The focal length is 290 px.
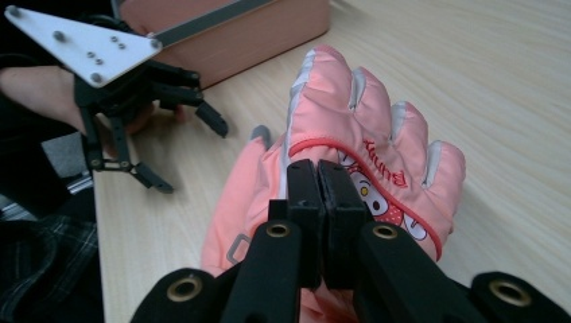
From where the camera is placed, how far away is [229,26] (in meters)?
0.335

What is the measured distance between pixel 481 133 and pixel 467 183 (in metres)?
0.057

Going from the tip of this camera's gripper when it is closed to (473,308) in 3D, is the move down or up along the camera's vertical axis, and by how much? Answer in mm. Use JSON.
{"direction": "down", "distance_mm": 17}

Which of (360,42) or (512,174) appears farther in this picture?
(360,42)

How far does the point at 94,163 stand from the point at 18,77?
0.119 m

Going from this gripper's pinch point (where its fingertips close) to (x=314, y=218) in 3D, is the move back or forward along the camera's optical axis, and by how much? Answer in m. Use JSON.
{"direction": "back", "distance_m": 0.037}

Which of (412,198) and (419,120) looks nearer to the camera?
(412,198)

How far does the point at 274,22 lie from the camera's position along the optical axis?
35.8 centimetres

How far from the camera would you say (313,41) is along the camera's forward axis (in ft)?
1.329

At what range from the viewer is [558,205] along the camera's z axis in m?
0.211

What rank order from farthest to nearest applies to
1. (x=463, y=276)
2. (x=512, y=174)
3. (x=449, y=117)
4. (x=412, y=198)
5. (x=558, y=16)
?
(x=558, y=16), (x=449, y=117), (x=512, y=174), (x=463, y=276), (x=412, y=198)

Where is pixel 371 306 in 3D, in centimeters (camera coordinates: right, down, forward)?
(1.9, 3.2, 6.5)

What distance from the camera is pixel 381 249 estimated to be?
6.3cm

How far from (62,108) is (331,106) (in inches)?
10.05

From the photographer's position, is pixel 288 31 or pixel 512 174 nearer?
pixel 512 174

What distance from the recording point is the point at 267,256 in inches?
2.38

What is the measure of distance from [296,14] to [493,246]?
0.321 m

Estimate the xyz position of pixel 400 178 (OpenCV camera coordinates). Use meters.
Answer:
(0.057, 0.008, 0.144)

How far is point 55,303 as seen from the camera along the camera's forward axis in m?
0.298

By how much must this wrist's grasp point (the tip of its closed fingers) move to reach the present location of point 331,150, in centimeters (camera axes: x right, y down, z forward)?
(1.1, -1.1, 1.4)

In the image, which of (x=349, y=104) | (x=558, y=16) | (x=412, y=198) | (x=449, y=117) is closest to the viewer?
(x=412, y=198)

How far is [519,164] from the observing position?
23.6 centimetres

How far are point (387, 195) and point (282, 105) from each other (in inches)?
8.79

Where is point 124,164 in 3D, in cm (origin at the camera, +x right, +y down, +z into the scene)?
(-14.4, 0.3, 26.2)

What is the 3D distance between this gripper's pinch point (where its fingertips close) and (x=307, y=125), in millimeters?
31

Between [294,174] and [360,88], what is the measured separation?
10.0cm

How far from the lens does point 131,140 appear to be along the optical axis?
356 millimetres
